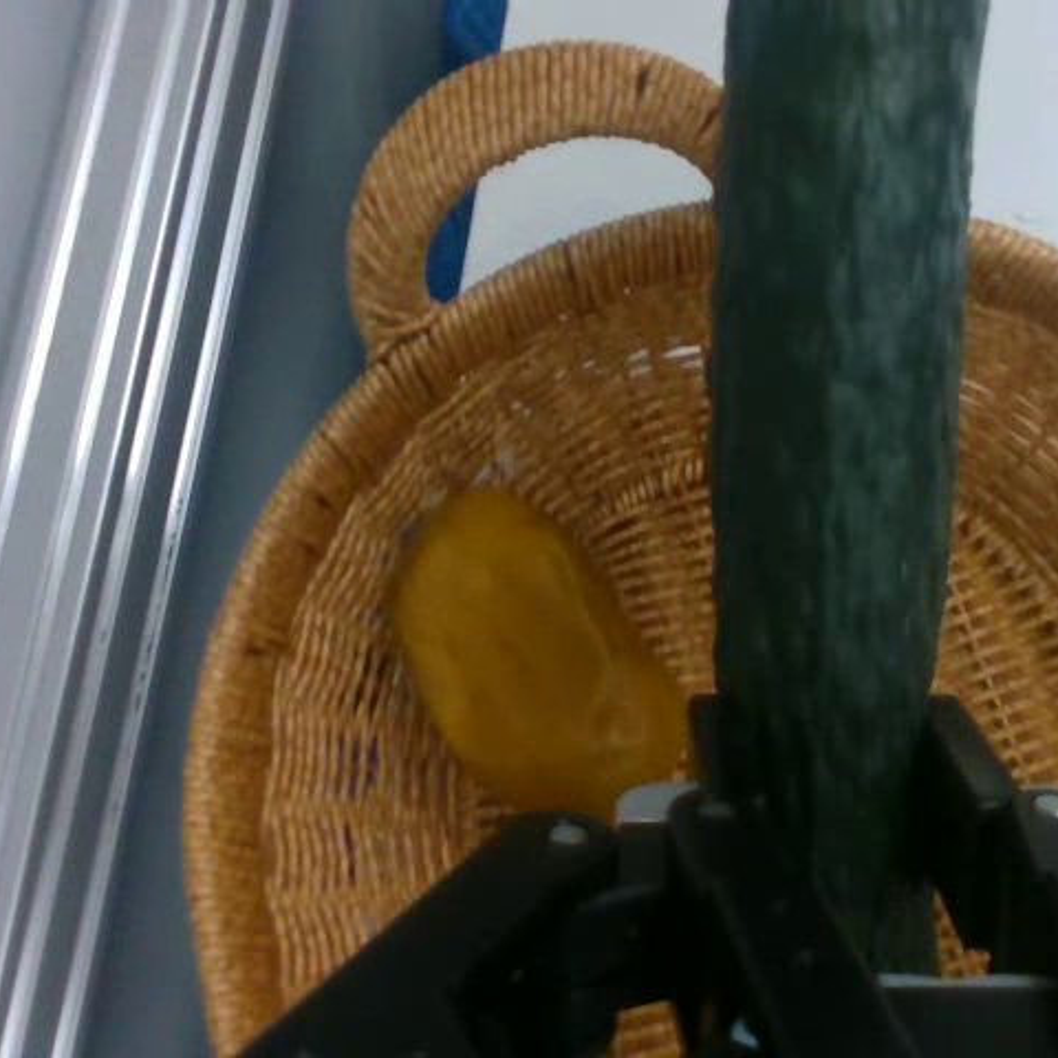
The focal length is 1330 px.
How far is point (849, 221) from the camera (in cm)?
14.2
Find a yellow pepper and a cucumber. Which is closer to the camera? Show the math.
Yellow pepper: at (527, 655), depth: about 33.6 cm
Cucumber: at (843, 395), depth: about 14.6 cm
Depths: 14.6 < 33.6
Closer to the camera: cucumber
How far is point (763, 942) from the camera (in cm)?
10.8
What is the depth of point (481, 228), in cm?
45.0
